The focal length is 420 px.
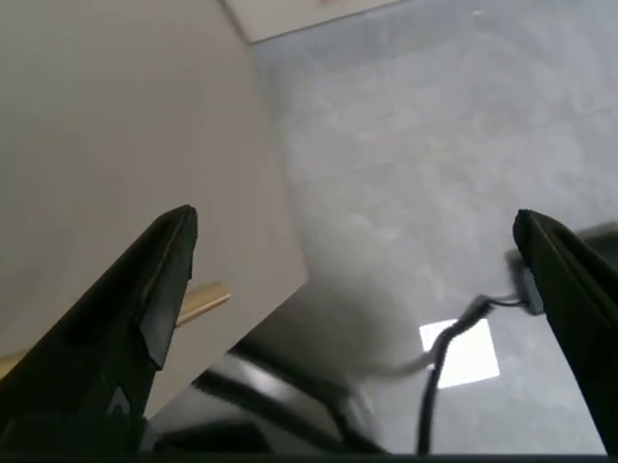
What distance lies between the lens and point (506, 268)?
2.343 ft

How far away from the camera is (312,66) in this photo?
0.75 m

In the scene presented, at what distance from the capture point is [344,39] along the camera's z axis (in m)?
0.74

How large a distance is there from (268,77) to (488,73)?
1.271 ft

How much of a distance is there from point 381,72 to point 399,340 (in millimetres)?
478

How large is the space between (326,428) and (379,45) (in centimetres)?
62.3

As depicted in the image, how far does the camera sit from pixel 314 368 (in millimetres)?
769

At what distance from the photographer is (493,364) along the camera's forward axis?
2.389ft

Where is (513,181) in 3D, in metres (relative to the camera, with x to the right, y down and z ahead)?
(0.351, -0.085, 0.707)

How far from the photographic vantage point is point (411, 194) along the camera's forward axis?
73.1 cm

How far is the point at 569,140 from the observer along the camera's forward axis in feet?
2.27

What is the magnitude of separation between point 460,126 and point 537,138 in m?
0.13

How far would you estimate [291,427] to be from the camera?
1.689 ft

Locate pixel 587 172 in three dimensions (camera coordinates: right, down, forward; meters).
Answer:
(0.472, -0.100, 0.688)
